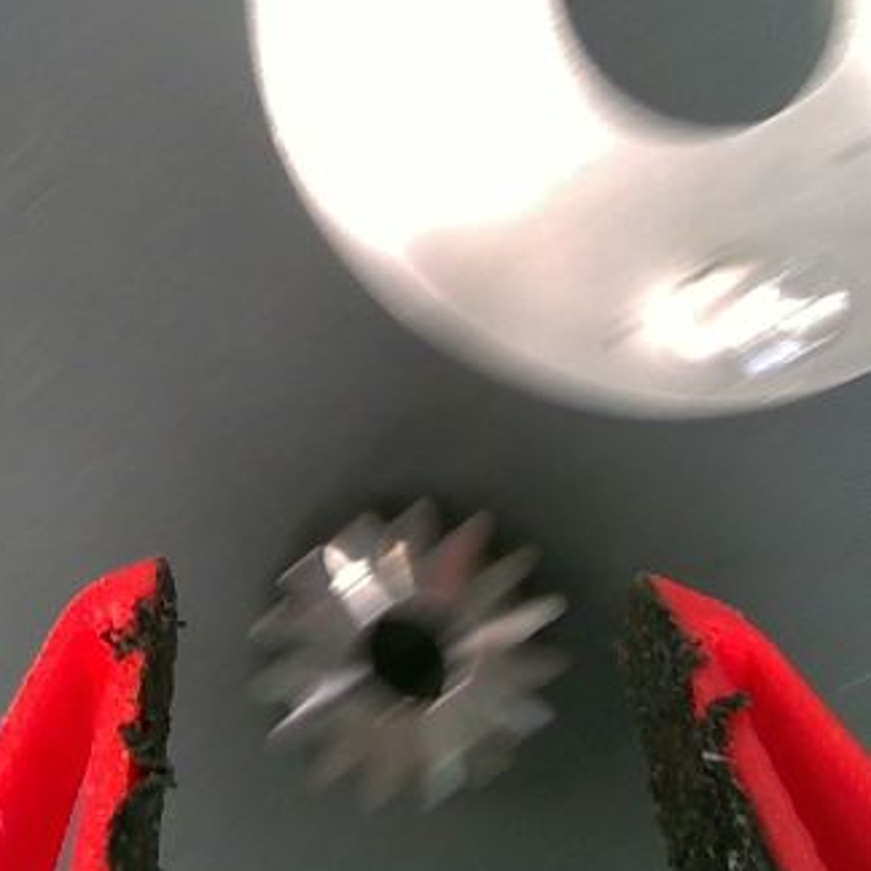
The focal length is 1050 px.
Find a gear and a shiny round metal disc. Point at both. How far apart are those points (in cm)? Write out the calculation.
Gear: pixel (407, 670), depth ~ 17.1 cm
Shiny round metal disc: pixel (616, 259), depth ~ 16.6 cm
Offset in the image plane ~ 7.5 cm
Depth offset = 17.1 - 16.6 = 0.5 cm
Total distance = sqrt(offset in the image plane**2 + depth offset**2) = sqrt(7.5**2 + 0.5**2) = 7.5 cm
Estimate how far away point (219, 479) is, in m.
0.170
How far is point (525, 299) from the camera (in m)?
0.166
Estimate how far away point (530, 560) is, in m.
0.171
